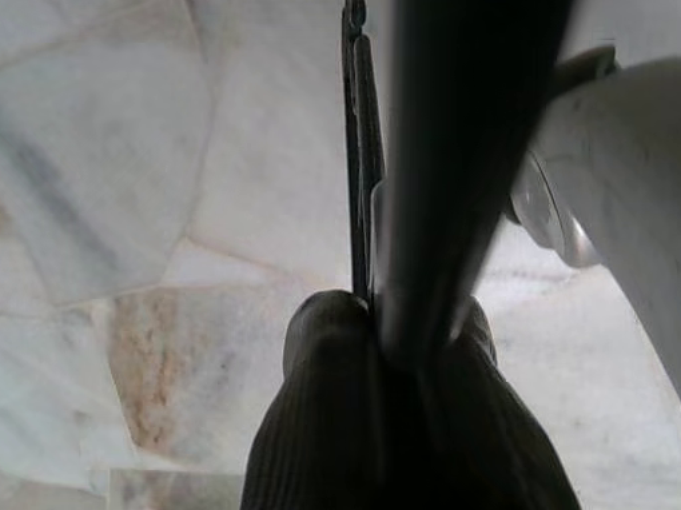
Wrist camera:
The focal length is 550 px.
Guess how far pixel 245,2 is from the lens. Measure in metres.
0.588 metres
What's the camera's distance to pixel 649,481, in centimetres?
74.5 centimetres
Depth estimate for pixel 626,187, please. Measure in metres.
0.167 metres
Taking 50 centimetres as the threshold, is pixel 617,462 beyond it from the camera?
Yes
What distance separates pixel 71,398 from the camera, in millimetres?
852 millimetres
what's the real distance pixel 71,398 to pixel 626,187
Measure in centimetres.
89.3 centimetres
